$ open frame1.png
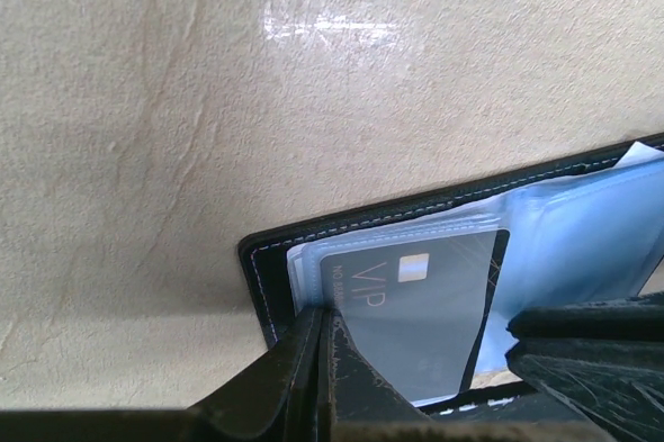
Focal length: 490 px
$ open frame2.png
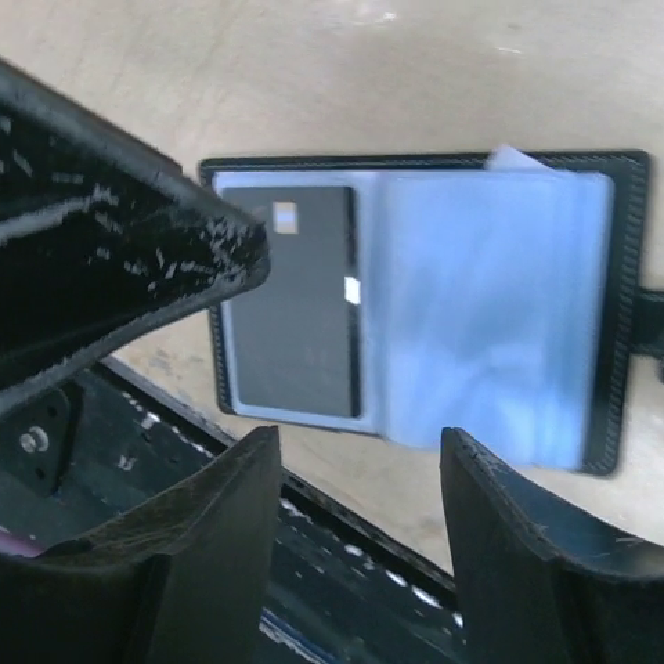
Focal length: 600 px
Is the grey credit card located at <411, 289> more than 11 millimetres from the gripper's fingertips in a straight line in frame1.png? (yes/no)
Yes.
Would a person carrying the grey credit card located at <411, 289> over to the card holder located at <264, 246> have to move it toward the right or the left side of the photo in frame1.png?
Left.
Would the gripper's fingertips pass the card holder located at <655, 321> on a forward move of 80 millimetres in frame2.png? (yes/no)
Yes.
